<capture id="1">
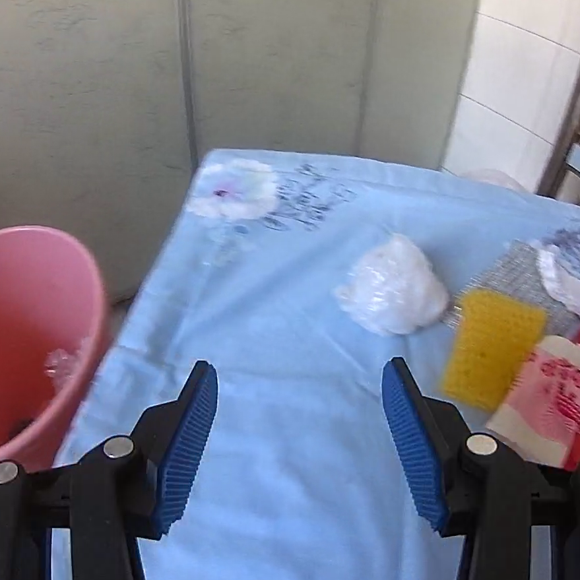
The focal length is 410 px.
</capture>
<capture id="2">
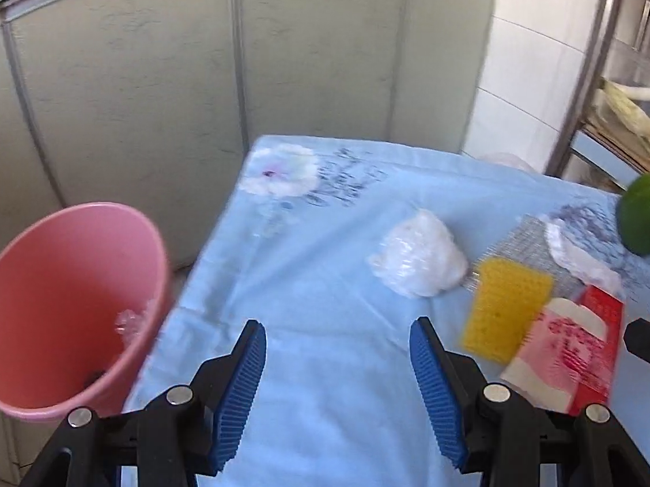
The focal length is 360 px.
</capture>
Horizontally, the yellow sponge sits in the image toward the right.
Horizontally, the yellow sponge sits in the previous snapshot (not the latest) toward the right.
